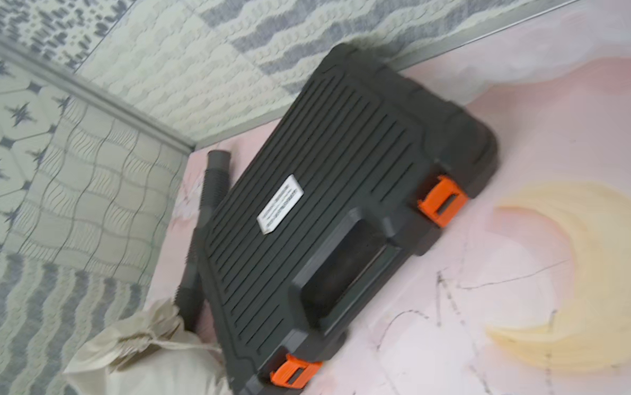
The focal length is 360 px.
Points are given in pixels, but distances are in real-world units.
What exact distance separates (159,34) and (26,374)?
0.620m

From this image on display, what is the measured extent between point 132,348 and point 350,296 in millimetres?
295

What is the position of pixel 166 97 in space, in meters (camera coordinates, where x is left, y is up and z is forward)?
(0.310, 0.192, 0.768)

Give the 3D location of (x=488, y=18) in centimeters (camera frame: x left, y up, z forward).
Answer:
(-21.4, 20.4, 44.4)

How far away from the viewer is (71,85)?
30.09 inches

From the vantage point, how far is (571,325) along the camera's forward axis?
26.6 cm

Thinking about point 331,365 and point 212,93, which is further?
point 212,93

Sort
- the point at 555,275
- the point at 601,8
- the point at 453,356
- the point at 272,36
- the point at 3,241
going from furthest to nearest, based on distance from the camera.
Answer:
1. the point at 3,241
2. the point at 272,36
3. the point at 601,8
4. the point at 453,356
5. the point at 555,275

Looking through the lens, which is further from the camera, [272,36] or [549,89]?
[272,36]

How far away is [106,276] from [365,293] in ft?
2.174

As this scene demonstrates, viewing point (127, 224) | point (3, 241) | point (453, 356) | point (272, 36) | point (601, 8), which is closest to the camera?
point (453, 356)

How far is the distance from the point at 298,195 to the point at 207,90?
1.274 ft

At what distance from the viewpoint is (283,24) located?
1.722ft

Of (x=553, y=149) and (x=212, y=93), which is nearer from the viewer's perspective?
(x=553, y=149)

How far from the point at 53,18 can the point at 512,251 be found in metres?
0.754

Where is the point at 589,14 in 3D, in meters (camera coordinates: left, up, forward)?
(-0.271, 0.167, 0.351)

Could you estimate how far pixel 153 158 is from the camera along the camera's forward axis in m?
0.887

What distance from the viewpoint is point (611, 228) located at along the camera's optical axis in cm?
27.3

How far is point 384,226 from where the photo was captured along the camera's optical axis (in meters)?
0.330

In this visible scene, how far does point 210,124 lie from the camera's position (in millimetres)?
829

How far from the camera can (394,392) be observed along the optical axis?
33.8cm

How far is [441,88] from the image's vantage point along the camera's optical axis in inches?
17.28

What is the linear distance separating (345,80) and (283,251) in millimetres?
209
